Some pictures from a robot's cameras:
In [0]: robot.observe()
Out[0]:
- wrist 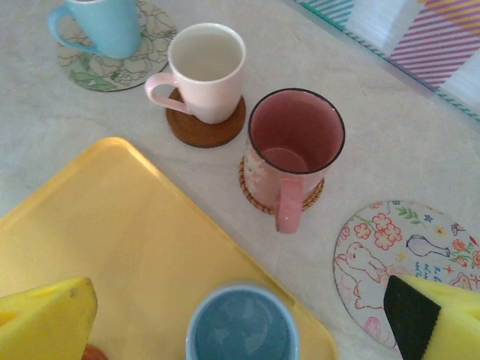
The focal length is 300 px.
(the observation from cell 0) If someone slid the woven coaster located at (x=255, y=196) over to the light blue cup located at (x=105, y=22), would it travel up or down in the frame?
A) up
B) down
A
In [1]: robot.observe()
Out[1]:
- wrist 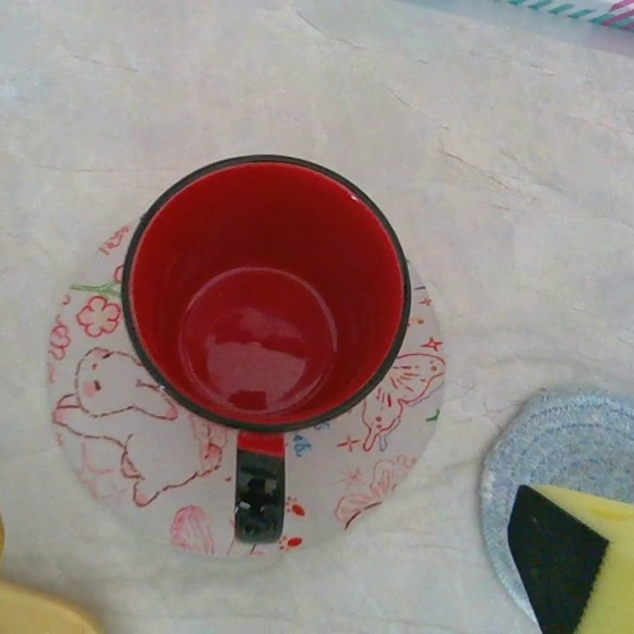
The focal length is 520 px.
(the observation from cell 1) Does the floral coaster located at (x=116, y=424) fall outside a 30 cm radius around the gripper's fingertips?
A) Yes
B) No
B
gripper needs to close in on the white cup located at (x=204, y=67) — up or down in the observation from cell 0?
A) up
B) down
A
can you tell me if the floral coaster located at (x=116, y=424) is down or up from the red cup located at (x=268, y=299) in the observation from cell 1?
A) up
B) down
B
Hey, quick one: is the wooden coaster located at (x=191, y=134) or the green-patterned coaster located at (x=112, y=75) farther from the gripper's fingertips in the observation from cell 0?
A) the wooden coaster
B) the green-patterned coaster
B
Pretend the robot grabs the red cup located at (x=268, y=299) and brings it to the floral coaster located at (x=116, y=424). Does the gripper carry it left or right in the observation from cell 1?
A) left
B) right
A
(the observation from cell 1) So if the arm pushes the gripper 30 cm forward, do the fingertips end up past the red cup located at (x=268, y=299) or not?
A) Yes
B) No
A
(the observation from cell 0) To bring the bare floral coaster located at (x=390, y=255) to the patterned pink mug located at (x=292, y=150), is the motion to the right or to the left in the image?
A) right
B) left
B
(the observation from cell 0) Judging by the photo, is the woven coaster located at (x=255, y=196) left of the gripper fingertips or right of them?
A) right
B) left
A
